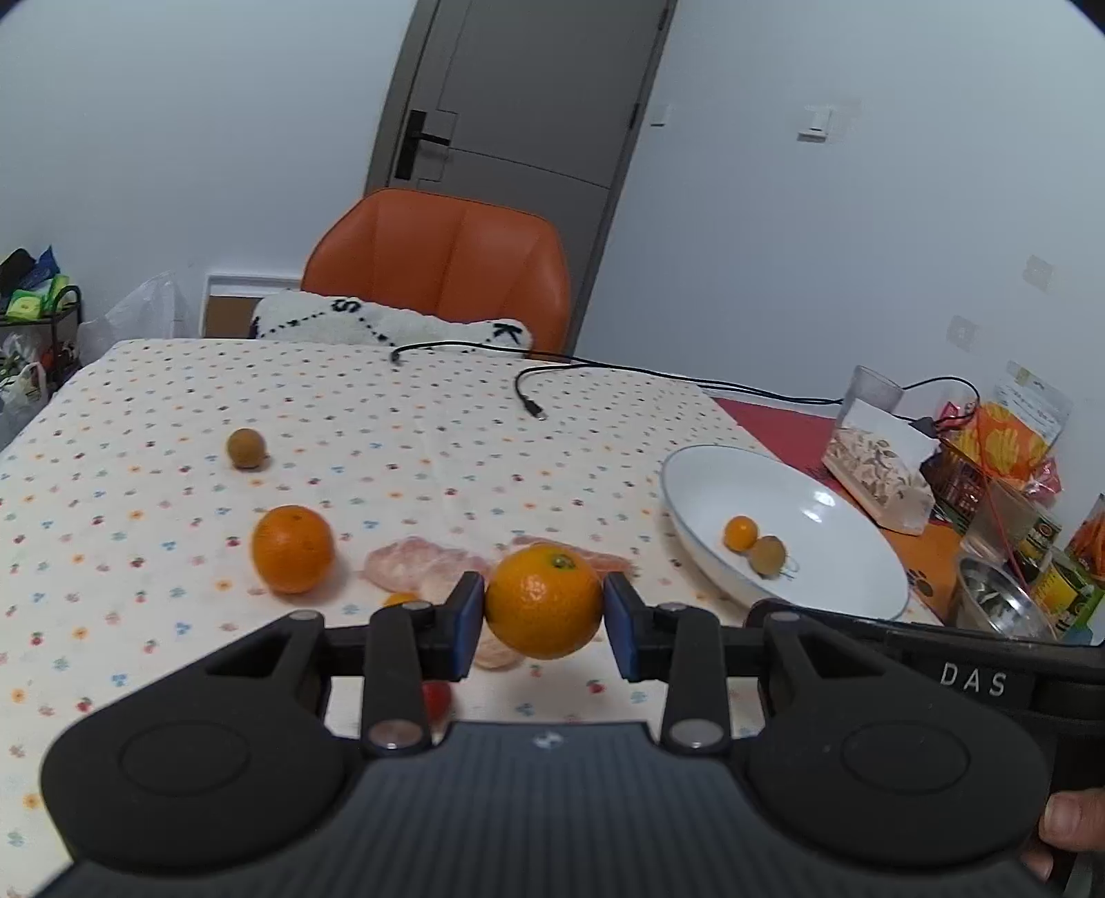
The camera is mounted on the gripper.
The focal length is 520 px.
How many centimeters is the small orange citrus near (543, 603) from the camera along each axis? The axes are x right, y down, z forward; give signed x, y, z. [-0.1, 3.9, 13.9]
